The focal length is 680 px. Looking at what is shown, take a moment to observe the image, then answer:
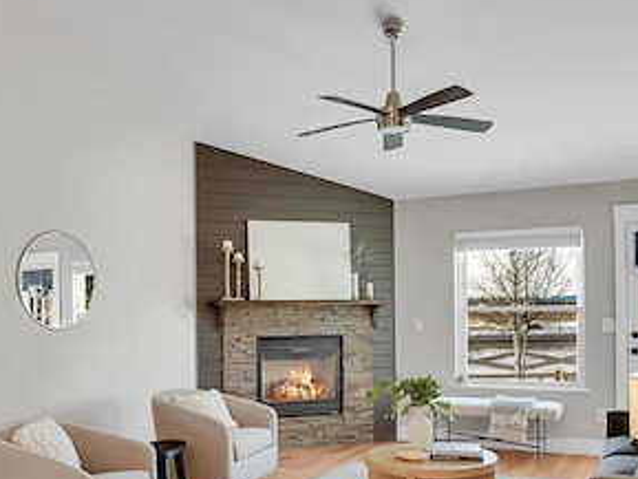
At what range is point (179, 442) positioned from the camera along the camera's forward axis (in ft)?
14.1

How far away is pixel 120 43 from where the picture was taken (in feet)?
16.5

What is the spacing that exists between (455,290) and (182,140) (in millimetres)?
2958

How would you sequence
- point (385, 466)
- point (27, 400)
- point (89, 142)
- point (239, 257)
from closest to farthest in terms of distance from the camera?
point (385, 466), point (27, 400), point (89, 142), point (239, 257)

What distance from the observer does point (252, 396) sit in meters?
6.10

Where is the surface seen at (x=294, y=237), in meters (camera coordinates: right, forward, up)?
(-0.24, 6.46, -0.01)

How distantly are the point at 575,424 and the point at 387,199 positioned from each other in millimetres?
2818

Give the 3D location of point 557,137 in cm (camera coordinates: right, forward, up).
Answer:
(182, 538, 74)

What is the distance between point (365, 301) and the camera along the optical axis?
6.56 m

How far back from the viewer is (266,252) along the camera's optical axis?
6.35m

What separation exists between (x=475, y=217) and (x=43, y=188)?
13.0 feet

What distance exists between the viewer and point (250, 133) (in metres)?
5.92

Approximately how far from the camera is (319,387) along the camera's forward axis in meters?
6.43

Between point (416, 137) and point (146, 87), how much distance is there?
216 centimetres

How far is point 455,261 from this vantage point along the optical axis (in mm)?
6744

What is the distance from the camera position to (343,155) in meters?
6.05

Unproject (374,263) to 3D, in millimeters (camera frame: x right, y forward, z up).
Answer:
(551, 6874, -274)

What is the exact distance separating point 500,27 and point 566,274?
120 inches

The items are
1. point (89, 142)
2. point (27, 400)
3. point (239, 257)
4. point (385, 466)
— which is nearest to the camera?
point (385, 466)

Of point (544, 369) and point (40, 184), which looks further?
point (544, 369)

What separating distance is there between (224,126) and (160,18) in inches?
54.5

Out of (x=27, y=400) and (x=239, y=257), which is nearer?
(x=27, y=400)

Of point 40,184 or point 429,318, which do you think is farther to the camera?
point 429,318
